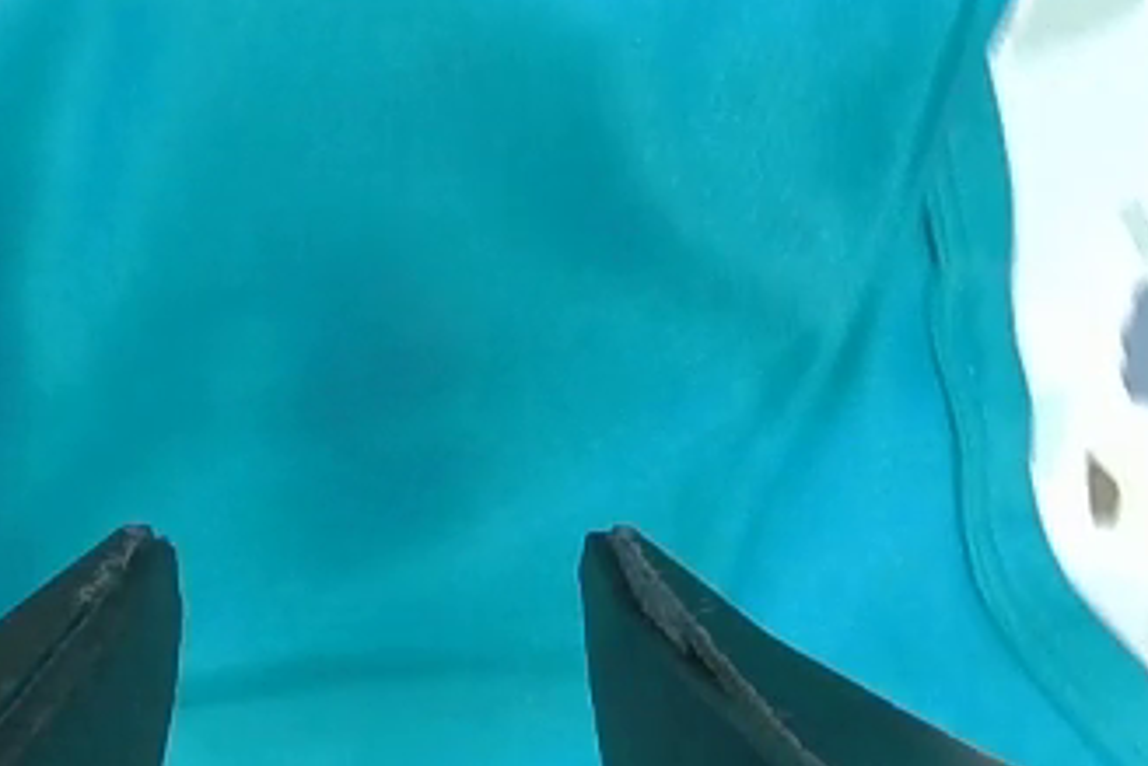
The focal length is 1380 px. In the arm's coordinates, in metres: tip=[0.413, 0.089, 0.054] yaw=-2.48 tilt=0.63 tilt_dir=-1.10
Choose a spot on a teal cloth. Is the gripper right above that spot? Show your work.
Teal cloth: at (379, 250)
Spot straight below the gripper: (342, 462)
Error right in the image ≈ 0.006 m
Error up in the image ≈ 0.029 m
Image right, in the arm's axes = (cos(yaw), sin(yaw)) = (cos(-2.48), sin(-2.48)) = (-0.789, -0.614)
Image up, in the arm's axes = (-sin(yaw), cos(yaw)) = (0.614, -0.789)
Move = error right · image right + error up · image up = 0.006 · (-0.789, -0.614) + 0.029 · (0.614, -0.789) = (0.013, -0.027) m
Goal = tip + move = (0.413, 0.089) + (0.013, -0.027) = (0.426, 0.062) m
Distance to move = √(0.013² + (-0.027)²) = 0.030 m
Lined up (within 0.02 m)? 0.030 ≥ 0.02, so no
